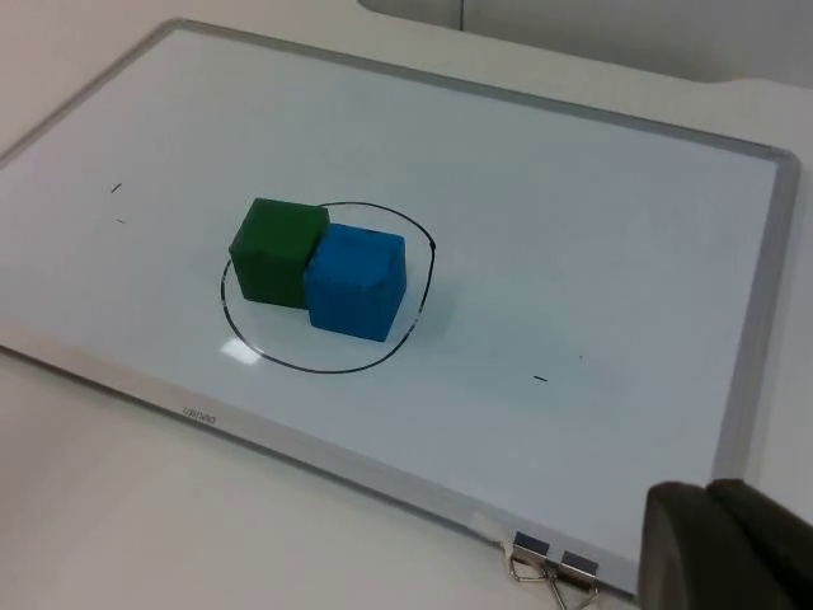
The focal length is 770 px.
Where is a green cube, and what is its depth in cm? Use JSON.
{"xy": [278, 249], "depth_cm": 47.3}
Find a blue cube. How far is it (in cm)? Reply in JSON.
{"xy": [357, 280], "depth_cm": 45.5}
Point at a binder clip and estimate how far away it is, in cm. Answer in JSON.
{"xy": [553, 567], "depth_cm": 38.8}
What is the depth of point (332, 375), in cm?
47.3
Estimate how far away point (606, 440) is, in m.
0.44
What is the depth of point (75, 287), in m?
0.53
